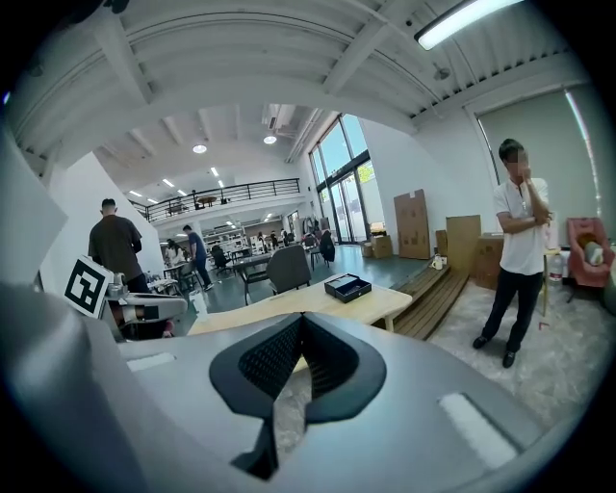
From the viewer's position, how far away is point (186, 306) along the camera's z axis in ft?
0.613

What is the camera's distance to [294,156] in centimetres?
634.6

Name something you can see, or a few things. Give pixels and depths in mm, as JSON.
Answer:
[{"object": "black box", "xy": [348, 286], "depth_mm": 1024}]

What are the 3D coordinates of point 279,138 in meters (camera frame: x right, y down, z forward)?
(-1.230, -4.862, 5.804)

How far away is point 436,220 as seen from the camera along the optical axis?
210.8 centimetres

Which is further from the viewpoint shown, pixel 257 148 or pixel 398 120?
pixel 257 148

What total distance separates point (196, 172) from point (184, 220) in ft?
7.390

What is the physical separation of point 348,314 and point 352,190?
4309 mm

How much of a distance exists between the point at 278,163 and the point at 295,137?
1.528 m

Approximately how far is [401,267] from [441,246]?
34.64 inches

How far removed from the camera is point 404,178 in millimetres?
2456

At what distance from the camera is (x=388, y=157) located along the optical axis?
2.616 meters

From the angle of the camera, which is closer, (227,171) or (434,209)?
(434,209)

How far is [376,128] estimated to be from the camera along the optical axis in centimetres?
256.6

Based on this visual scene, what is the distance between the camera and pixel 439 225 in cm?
208.1

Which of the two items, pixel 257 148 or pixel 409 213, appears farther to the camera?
pixel 257 148

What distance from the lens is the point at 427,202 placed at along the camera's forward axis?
7.156ft

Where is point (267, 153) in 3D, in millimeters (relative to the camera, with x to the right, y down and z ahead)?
(-1871, -4298, 6185)
